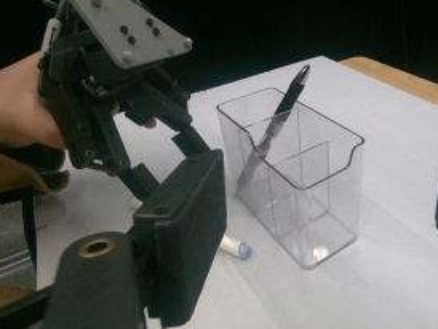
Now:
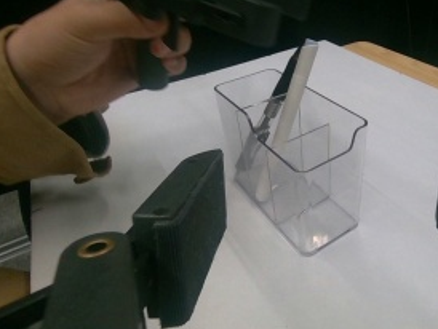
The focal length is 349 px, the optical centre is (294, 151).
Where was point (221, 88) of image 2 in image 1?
[223, 107]
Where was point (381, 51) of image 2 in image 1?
[377, 66]
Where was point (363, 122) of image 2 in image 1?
[360, 139]
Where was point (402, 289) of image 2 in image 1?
[400, 302]
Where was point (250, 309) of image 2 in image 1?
[252, 322]
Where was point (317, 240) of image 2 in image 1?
[317, 254]
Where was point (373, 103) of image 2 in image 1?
[370, 117]
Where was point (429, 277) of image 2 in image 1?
[426, 289]
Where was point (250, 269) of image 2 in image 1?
[252, 283]
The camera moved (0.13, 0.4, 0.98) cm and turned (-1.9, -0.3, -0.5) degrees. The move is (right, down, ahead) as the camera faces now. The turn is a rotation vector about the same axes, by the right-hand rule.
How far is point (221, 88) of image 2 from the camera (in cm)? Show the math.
In image 1: (223, 107)
Lens distortion: small
Corrected for the turn = (223, 107) rotated by (1.9, 0.3, 0.5) degrees = (225, 95)
Parallax in y = 95 - 88 = 7 px, too small to triangulate
Depth by eye ≈ 30.0 cm
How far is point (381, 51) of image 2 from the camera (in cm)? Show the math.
In image 1: (377, 66)
Lens distortion: small
Corrected for the turn = (377, 66) rotated by (1.9, 0.3, 0.5) degrees = (380, 54)
Parallax in y = 54 - 51 = 3 px, too small to triangulate
Depth by eye ≈ 67.1 cm
